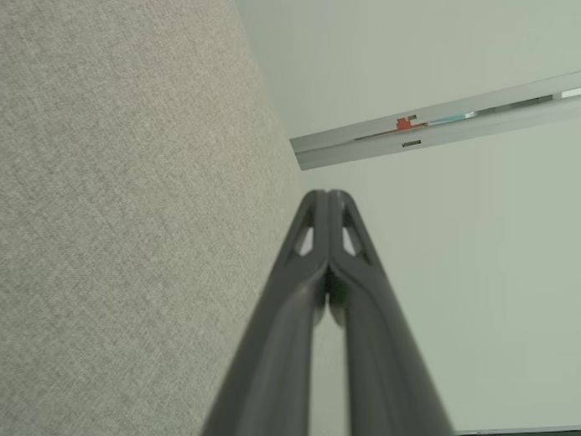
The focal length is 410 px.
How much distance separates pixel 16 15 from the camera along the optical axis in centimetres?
16.5

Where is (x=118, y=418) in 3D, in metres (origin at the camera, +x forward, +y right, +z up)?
(0.192, -0.076, -0.089)

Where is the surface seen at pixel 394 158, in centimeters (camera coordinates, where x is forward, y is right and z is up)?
(78.3, 20.5, 11.7)

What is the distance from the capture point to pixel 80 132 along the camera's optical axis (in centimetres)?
18.8

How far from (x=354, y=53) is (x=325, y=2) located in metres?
0.096

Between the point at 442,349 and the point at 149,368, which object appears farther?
the point at 442,349

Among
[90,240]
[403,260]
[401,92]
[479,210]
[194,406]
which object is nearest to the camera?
[90,240]

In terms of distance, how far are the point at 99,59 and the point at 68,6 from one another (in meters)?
0.027

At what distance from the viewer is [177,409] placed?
224 mm

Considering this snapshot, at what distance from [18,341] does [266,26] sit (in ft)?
2.130

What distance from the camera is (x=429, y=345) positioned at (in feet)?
3.456

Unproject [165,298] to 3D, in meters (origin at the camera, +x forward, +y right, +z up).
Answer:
(0.225, -0.066, -0.042)

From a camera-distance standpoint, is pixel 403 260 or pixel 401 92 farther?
pixel 403 260

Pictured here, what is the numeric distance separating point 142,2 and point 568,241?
2.936ft

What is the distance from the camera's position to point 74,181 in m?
0.182

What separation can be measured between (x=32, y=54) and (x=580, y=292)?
1058mm

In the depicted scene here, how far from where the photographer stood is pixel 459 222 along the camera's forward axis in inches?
32.83

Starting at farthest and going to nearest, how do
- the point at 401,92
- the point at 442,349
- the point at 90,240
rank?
the point at 442,349 > the point at 401,92 > the point at 90,240

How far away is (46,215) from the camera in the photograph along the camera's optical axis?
169mm

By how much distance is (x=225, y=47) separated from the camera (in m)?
0.335

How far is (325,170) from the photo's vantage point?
2.714ft

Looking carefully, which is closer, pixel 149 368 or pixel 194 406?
pixel 149 368

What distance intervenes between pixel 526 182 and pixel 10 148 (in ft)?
2.700
